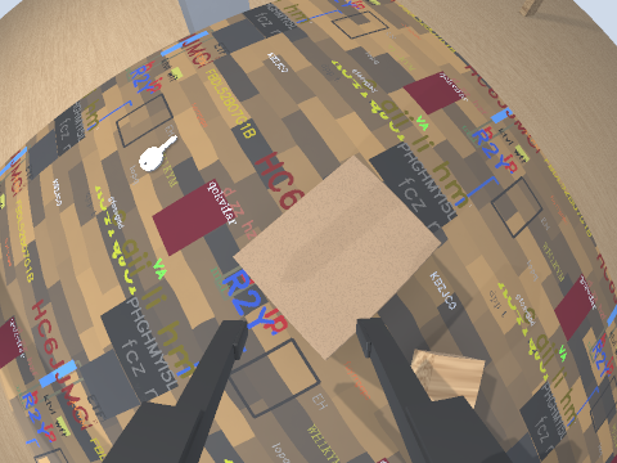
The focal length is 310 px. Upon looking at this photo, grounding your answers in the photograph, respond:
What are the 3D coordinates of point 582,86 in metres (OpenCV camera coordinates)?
(2.064, -1.078, 1.470)

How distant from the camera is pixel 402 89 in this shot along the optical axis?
0.988ft

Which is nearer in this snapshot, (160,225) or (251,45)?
(160,225)

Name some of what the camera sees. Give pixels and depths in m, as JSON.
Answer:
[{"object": "key", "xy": [154, 156], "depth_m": 0.270}, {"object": "box", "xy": [338, 255], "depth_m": 0.191}, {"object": "block", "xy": [447, 374], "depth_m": 0.187}]

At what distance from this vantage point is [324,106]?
291 millimetres

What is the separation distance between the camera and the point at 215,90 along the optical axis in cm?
29.5

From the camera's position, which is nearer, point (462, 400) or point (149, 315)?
point (462, 400)

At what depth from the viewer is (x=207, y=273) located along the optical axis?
246mm

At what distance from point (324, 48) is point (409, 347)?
12.85 inches

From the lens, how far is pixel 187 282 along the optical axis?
9.57 inches

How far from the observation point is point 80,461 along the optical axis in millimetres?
188

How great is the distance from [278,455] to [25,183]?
16.34 inches

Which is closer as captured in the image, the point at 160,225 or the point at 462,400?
the point at 462,400

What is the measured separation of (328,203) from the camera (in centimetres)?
20.0

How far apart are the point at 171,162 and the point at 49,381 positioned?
26.5 cm

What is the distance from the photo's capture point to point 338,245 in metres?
0.193

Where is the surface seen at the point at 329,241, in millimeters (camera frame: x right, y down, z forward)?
(13, 6, 194)

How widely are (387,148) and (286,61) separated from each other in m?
0.152
